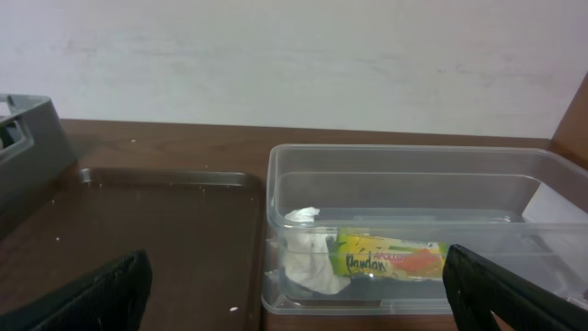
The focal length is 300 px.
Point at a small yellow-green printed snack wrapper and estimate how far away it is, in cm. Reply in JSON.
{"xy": [377, 256], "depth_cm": 29.9}
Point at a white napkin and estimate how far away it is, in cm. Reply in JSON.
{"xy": [307, 263], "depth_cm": 27.5}
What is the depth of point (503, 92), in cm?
59.3
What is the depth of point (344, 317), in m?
0.263
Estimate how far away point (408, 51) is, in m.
0.553
